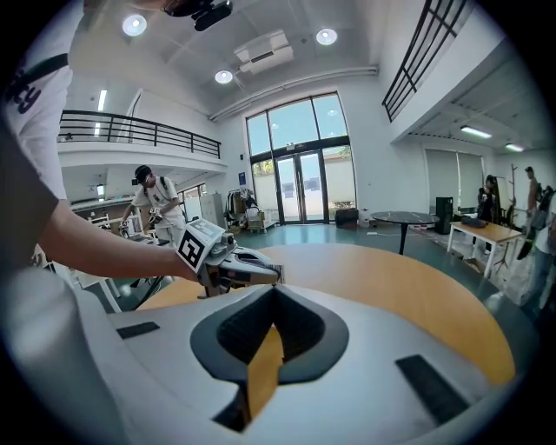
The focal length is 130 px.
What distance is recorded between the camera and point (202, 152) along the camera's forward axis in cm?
389.0

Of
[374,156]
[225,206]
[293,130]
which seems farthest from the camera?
[225,206]

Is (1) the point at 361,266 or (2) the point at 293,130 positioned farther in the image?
(2) the point at 293,130

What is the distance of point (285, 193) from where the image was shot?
13.951 feet

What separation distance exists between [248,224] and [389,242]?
378.4 cm

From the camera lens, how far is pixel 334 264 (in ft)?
1.480

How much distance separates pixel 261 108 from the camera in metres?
3.647

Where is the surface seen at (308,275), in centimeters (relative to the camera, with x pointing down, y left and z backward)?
(18.0, -11.6, -42.4)

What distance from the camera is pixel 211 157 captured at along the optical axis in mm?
3932

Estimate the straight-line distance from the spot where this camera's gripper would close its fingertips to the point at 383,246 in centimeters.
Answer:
278.7

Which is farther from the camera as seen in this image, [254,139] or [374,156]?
[254,139]

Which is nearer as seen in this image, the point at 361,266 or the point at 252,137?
the point at 361,266

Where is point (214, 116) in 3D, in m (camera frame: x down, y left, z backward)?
(-3.971, 2.276, -3.880)

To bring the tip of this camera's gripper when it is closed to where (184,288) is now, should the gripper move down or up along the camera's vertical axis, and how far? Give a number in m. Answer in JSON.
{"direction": "down", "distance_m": 0.205}

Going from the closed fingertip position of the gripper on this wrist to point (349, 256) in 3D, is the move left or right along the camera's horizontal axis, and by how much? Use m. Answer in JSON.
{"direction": "right", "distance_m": 0.307}

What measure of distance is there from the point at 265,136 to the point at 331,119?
7.214ft

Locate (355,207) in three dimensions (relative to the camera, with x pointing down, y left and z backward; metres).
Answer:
(-0.448, -2.367, -3.473)

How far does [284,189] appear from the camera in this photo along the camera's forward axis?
13.916ft

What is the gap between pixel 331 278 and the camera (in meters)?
0.380

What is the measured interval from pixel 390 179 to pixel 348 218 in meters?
1.627

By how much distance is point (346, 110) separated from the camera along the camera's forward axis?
2.774 meters

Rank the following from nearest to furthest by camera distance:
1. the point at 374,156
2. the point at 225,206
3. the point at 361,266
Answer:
the point at 361,266, the point at 374,156, the point at 225,206

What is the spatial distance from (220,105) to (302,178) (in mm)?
4291

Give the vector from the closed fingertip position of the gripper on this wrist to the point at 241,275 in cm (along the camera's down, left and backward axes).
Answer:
(3.9, 5.0, -10.7)

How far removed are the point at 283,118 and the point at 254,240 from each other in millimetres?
4000

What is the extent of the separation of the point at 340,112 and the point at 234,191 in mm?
4276

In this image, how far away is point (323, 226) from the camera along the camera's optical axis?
367.6 centimetres
